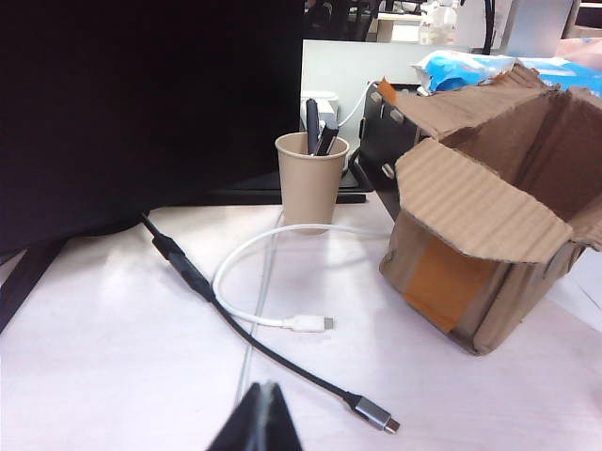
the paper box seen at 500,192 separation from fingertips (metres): 0.194
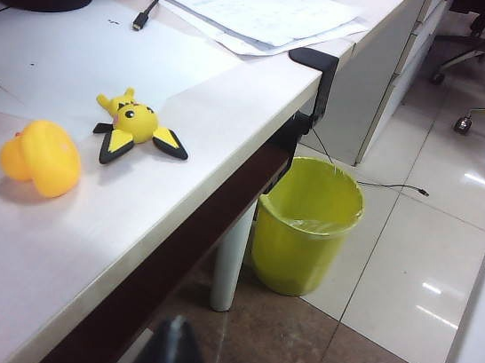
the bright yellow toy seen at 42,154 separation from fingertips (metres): 0.178
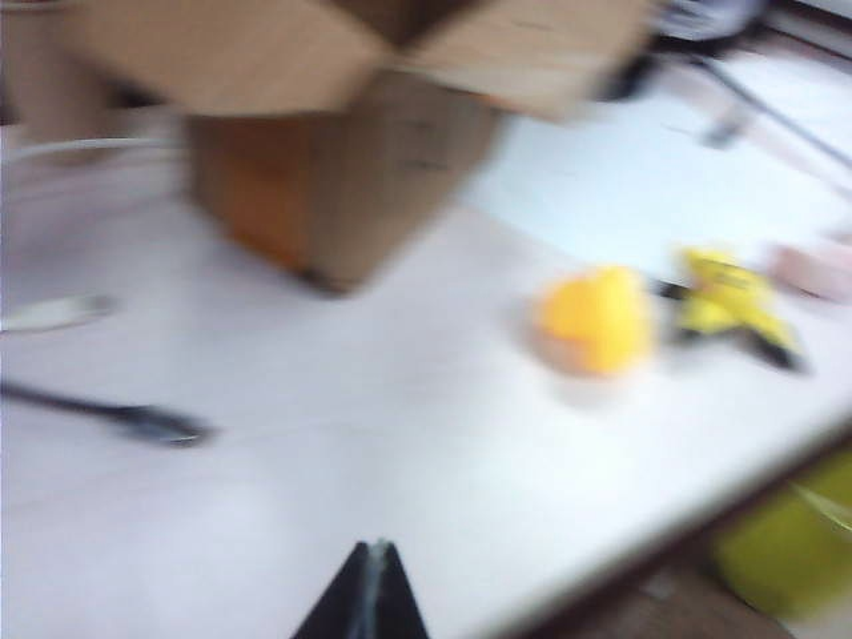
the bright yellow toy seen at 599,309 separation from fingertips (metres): 0.177
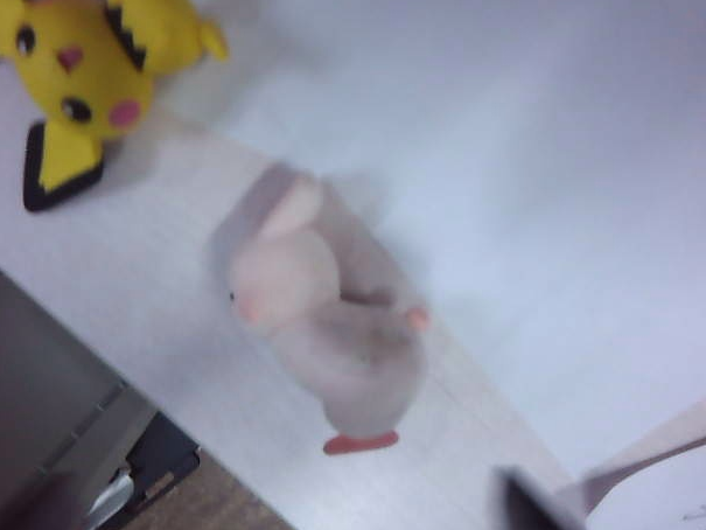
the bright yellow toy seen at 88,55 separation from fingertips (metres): 0.102
